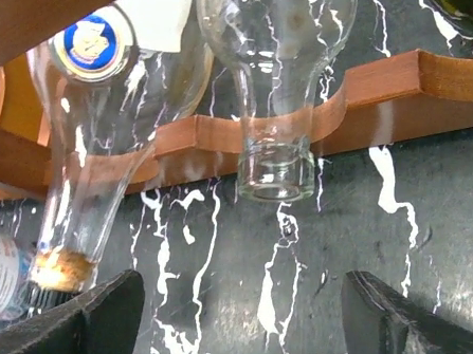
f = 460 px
Q: Is the rack @ (419,94) farther left than the robot hand?
[A] No
[B] Yes
A: [A] No
Q: Does a 3.7 inches forward stroke of the gripper carry the fingertips past the rack @ (419,94)?
[A] No
[B] Yes
A: [B] Yes
